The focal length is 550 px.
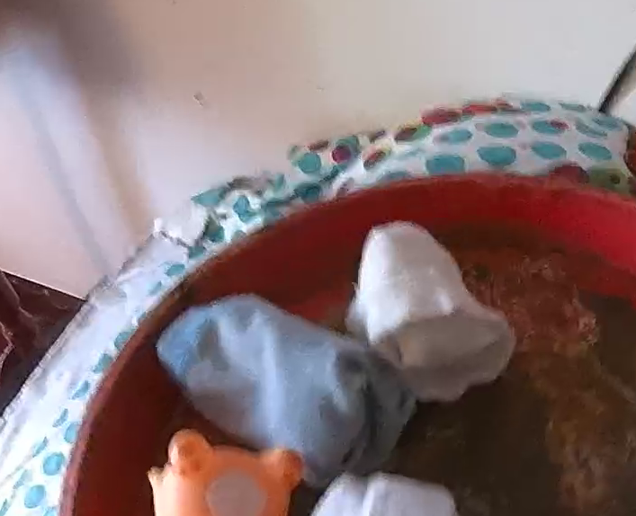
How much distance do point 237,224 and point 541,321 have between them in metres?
0.425

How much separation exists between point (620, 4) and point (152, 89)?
1.793ft

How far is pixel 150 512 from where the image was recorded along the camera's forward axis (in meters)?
0.194

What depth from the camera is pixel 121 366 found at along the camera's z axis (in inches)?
8.42

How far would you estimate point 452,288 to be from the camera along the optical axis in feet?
0.657

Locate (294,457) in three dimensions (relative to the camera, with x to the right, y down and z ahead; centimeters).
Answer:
(-0.8, 6.1, 16.2)

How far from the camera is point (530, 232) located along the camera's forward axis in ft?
0.939

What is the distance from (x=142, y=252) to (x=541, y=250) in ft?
1.618

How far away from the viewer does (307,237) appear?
0.282 metres

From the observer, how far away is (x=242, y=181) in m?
0.635

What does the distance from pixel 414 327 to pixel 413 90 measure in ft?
1.168

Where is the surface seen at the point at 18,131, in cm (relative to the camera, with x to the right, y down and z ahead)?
(-57.1, -28.2, 94.7)

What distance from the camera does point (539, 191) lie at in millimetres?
278

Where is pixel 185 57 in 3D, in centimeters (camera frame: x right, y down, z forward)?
(-15.6, -24.7, 61.8)

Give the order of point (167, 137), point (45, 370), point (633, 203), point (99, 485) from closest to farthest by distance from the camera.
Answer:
point (99, 485) < point (633, 203) < point (45, 370) < point (167, 137)

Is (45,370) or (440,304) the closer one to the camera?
(440,304)

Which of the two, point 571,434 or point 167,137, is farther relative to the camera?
point 167,137

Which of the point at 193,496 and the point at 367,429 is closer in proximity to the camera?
the point at 193,496

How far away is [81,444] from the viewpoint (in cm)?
18.5

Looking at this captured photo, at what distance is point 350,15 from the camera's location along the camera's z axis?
47.9cm

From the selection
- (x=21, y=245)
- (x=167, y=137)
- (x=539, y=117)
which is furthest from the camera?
(x=21, y=245)

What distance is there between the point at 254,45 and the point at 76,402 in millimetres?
397

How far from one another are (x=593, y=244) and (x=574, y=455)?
13.2cm
